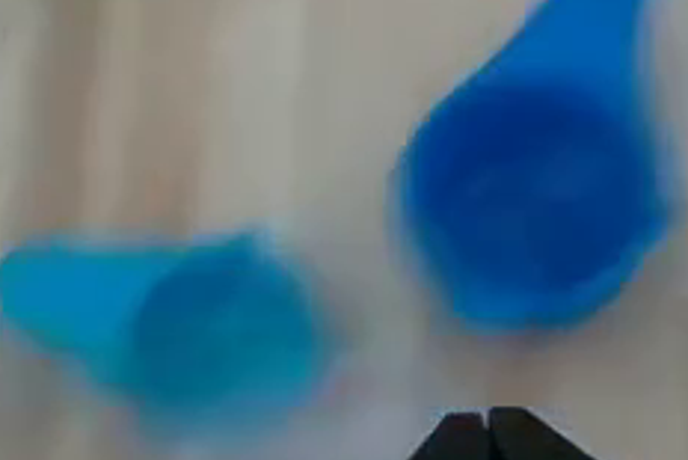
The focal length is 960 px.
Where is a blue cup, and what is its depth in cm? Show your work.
Position in the image: (538, 215)
Opposite edges: (480, 69), (662, 235)
Size in the image = √((662 - 480)² + (235 - 69)²) = 246 px
Physical size ≈ 7.7 cm
Distance = focal length · physical size / size in the image = 960 · 7.7 / 246 = 30.0 cm
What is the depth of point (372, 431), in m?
0.331
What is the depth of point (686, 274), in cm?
32.5
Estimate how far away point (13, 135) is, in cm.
40.4
